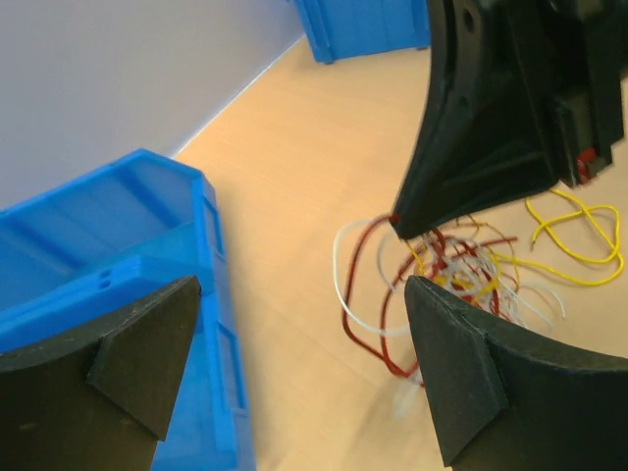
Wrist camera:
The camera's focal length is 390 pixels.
The camera depth at pixel x=275, y=224 is 17 inches.
The camera depth at pixel x=204, y=64 is 21 inches.
The camera depth at pixel x=501, y=241 is 13 inches.
The camera depth at pixel x=253, y=40 is 23 inches.
The camera depth at pixel x=283, y=204 is 17 inches.
